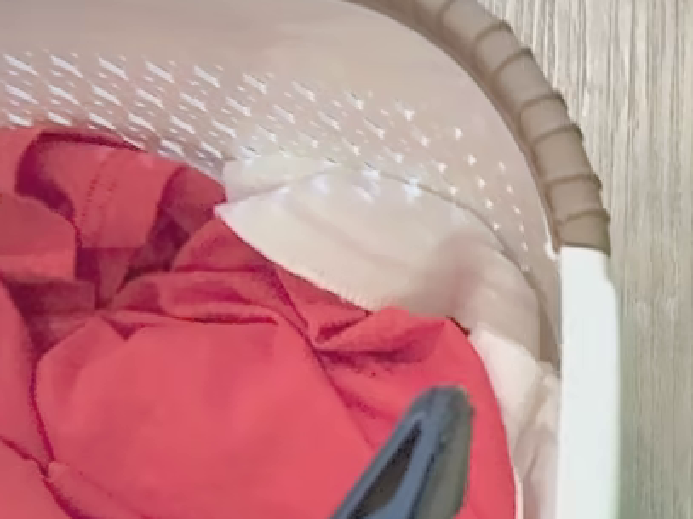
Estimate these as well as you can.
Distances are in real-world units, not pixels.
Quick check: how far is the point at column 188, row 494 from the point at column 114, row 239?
0.083 metres
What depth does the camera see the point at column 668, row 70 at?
0.311 metres
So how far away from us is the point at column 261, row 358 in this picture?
0.277 metres
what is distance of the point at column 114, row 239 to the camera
0.295 metres
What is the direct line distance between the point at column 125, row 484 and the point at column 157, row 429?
0.017 metres
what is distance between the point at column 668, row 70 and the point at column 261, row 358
0.183 metres
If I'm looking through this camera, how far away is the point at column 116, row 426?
0.279 metres
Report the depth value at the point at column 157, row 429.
0.275 metres
